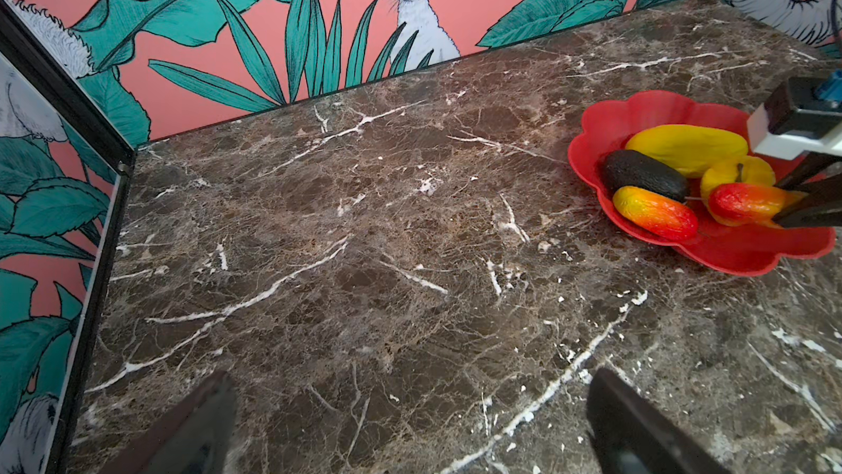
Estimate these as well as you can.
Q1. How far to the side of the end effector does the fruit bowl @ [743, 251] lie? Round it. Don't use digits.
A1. right thirty-four centimetres

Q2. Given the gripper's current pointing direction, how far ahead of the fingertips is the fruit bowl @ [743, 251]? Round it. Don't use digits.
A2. twenty-three centimetres

